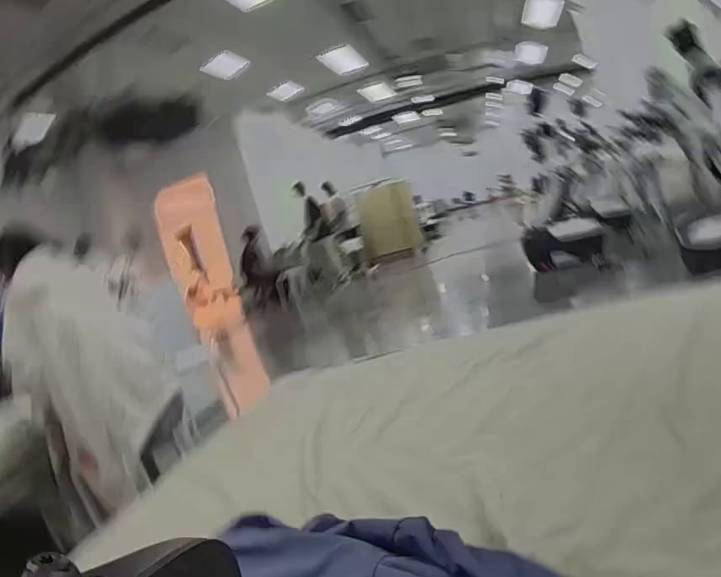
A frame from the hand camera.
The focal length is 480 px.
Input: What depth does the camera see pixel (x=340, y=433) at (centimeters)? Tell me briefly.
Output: From where the picture was taken, pixel (x=340, y=433) is about 75.8 cm away.
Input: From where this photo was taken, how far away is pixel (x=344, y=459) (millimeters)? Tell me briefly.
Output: Pixel (x=344, y=459) has a depth from the camera of 667 mm.
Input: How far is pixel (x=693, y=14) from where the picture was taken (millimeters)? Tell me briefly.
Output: The range from the camera to pixel (x=693, y=14) is 2803 mm.
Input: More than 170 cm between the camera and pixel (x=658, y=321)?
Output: no
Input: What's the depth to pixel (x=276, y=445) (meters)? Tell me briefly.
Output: The distance between the lens and pixel (x=276, y=445) is 0.776 m.
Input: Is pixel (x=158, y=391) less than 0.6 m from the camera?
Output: no
